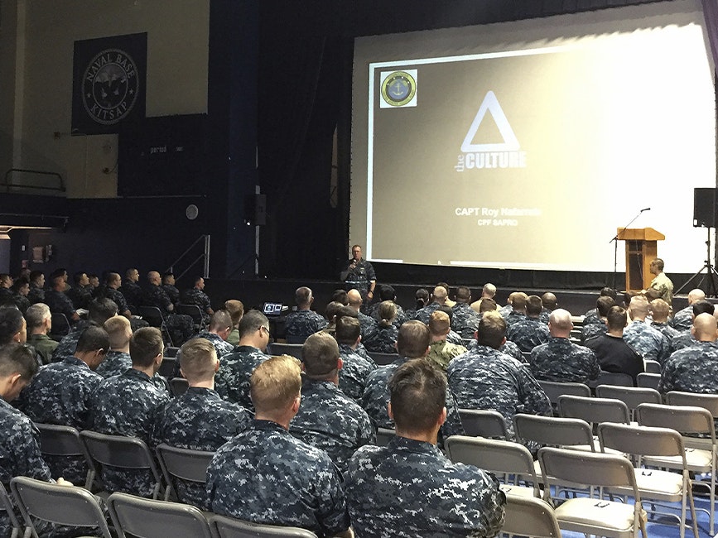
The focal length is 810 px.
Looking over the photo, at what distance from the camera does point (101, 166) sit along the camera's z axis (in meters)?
17.5

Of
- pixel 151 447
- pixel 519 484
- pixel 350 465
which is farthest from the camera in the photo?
pixel 519 484

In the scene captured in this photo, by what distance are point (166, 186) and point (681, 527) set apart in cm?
1360

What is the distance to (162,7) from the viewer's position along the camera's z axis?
1692 cm

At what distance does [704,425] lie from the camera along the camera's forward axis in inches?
192

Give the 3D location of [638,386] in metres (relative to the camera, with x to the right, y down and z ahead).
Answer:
(2.16, 0.91, 6.25)

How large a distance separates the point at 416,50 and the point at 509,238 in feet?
12.2

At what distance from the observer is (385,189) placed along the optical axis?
46.7ft

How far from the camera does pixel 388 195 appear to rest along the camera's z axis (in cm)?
1419

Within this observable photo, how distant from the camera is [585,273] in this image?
40.2 feet

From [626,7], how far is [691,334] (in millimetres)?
7070

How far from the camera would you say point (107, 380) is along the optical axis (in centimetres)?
444

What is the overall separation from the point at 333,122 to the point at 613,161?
5.41m

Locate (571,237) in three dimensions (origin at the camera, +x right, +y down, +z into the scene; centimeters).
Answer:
(323, -49, 1237)

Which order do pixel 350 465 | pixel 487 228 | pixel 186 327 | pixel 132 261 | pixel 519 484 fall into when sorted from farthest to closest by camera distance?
pixel 132 261
pixel 487 228
pixel 186 327
pixel 519 484
pixel 350 465

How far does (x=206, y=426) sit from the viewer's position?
3912mm

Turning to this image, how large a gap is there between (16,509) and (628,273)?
9.28 m

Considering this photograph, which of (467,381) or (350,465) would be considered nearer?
(350,465)

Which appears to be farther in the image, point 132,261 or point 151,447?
point 132,261

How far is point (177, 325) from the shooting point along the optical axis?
1090cm

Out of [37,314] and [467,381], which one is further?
[37,314]

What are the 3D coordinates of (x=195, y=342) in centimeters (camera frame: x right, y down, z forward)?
(-83, 37, 410)

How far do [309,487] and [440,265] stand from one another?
1089 centimetres
